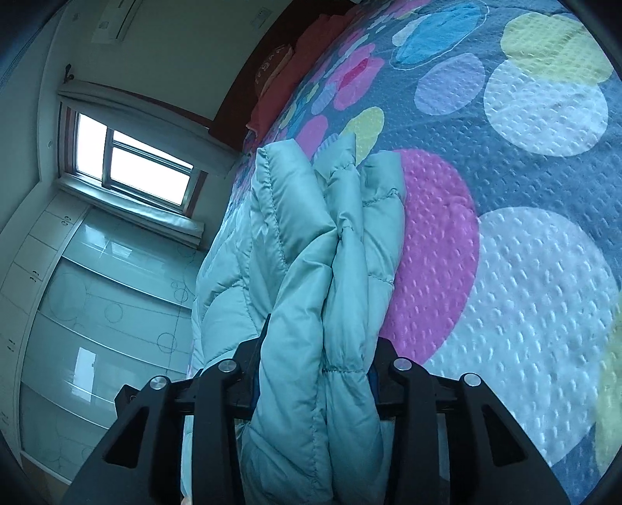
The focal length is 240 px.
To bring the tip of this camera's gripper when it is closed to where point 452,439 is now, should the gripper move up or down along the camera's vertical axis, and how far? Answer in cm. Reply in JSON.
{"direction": "down", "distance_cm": 2.5}

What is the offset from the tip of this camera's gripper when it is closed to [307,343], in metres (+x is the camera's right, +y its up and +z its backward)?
(-0.004, 0.005, 0.041)

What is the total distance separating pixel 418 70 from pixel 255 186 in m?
0.202

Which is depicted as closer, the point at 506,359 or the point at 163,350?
the point at 506,359

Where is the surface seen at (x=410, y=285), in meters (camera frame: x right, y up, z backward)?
(0.058, -0.015, -0.136)

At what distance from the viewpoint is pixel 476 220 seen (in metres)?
0.107

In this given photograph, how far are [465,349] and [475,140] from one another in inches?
5.00

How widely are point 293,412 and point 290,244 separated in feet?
0.258

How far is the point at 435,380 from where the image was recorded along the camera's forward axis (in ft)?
0.238

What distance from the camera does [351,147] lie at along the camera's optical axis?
155 mm

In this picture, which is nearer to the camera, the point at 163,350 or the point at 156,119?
the point at 156,119

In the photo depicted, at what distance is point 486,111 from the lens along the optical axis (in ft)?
0.348

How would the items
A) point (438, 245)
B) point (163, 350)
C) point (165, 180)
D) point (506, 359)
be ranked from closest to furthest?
point (506, 359)
point (438, 245)
point (163, 350)
point (165, 180)

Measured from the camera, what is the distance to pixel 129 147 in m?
1.588

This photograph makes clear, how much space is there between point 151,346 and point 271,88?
2.190 meters

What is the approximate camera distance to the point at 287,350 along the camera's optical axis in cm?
8.7

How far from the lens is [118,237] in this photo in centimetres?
189.2

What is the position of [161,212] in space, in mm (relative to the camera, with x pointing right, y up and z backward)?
(-1570, 497, -2046)

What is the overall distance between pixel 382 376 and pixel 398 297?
7.3 centimetres

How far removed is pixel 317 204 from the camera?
0.120 metres

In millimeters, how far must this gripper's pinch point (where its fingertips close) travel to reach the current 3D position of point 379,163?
111

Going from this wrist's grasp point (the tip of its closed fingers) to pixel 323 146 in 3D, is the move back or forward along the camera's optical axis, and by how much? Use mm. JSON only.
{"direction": "forward", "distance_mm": 165}

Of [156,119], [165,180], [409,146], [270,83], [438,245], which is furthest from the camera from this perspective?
[165,180]

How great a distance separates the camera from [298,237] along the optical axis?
0.117 meters

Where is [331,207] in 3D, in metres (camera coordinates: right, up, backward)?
(0.009, 0.029, -0.125)

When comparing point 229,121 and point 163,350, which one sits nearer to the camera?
point 229,121

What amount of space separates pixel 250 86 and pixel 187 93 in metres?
0.538
